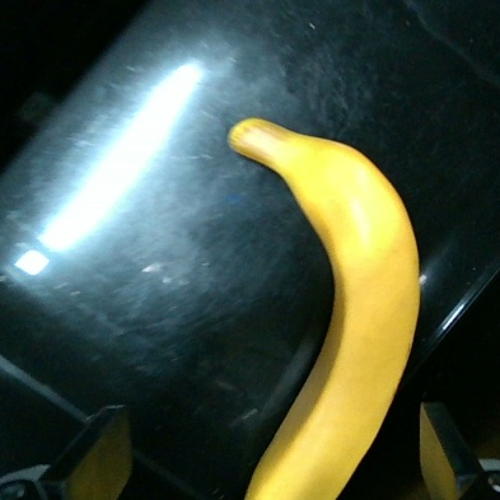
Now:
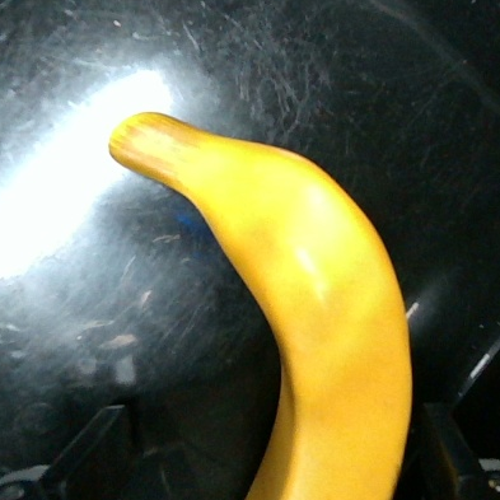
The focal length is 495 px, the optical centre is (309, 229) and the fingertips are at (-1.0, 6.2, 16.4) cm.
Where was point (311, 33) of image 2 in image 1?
[358, 65]
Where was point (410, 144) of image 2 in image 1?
[425, 140]
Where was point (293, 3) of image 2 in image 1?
[347, 44]
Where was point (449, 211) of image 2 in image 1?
[452, 187]
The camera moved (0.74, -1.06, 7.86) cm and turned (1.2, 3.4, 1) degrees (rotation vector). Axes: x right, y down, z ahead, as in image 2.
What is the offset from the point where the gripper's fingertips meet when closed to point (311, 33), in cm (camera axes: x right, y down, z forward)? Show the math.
Same point in image 1: (358, 65)
Lens distortion: small
Corrected for the turn = (358, 65) rotated by (-1.2, -3.4, -1) degrees = (326, 76)
Disparity in y = 76 - 33 = 43 px
Pixels from centre = 76 - 229 = -153 px
Depth = (focal length · move down - pixels from centre · move ahead) / disparity = (495 · (-1.06) - (-153) · 7.86) / 43 = (-524.7 - (-1202.58)) / 43 = 677.88 / 43 = 15.8 cm
Right of the camera = (x - centre x) · depth / focal length = (311 - 309) · 15.8 / 495 = 0.1 cm
Down from the camera = (y - centre y) · depth / focal length = (33 - 229) · 15.8 / 495 = -6.3 cm
Offset = (right, down, depth) - fingertips = (0.1, -6.3, 15.8) - (-1.0, 6.2, 16.4) = (1.1, -12.5, -0.6) cm
Between the fingers? no
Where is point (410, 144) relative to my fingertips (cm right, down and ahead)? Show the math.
Same point in image 1: (425, 140)
Lens distortion: small
Corrected for the turn = (425, 140) rotated by (-1.2, -3.4, -1) degrees = (393, 150)
Disparity in x = 393 - 410 = -17 px
Pixels from centre = 393 - 309 = 84 px
Depth = (focal length · move right - pixels from centre · move ahead) / disparity = (495 · 0.74 - 84 · 7.86) / (-17) = (366.3 - 660.24) / (-17) = -293.94 / (-17) = 17.3 cm
Right of the camera = (x - centre x) · depth / focal length = (410 - 309) · 17.3 / 495 = 3.5 cm
Down from the camera = (y - centre y) · depth / focal length = (144 - 229) · 17.3 / 495 = -3.0 cm
Offset = (right, down, depth) - fingertips = (3.5, -3.0, 17.3) - (-1.0, 6.2, 16.4) = (4.5, -9.2, 0.9) cm
Between the fingers? no
